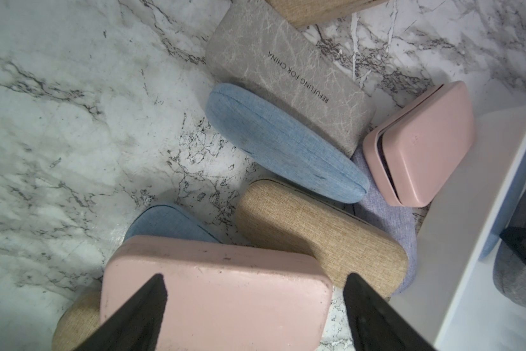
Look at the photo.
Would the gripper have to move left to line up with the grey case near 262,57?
No.
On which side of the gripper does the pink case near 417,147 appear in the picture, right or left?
right
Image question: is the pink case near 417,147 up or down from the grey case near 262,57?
down
